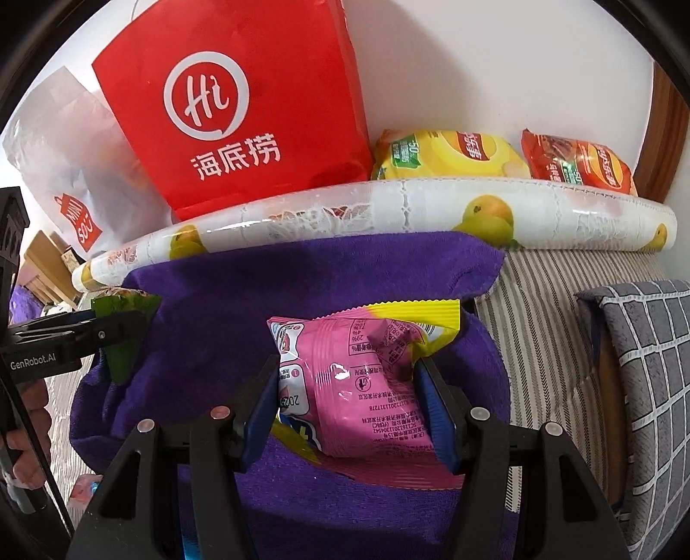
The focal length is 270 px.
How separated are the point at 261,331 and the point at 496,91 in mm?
355

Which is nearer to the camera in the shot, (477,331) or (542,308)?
(477,331)

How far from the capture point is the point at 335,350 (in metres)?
0.10

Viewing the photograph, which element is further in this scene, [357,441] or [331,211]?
[331,211]

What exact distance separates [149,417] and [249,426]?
17.0cm

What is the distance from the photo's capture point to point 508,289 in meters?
0.18

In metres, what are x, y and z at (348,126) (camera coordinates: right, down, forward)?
(-0.002, -0.128, 0.175)

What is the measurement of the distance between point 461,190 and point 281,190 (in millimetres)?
152

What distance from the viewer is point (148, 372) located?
0.587 feet

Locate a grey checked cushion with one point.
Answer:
(647, 366)

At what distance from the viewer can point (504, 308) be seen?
17.2 centimetres

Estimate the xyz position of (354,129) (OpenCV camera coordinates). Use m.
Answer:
(0.003, -0.128, 0.180)

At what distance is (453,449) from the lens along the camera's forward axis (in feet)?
0.21

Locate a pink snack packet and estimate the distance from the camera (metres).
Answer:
(358, 388), 0.092 metres

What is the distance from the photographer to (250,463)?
0.06 m

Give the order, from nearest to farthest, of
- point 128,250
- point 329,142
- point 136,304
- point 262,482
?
point 262,482 → point 136,304 → point 329,142 → point 128,250

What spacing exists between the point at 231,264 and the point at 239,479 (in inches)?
6.35

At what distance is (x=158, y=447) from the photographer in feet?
0.17

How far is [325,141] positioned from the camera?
0.18 m
